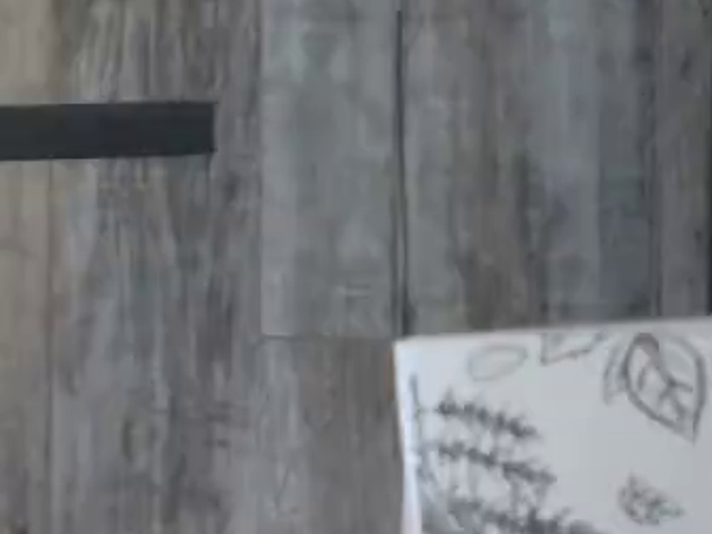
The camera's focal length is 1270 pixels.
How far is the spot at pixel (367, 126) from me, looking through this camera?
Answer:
approximately 43.3 centimetres
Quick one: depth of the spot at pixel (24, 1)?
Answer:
approximately 44.2 centimetres
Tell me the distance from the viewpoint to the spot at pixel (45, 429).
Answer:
approximately 43.6 centimetres
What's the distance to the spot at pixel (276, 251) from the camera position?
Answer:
approximately 43.3 centimetres
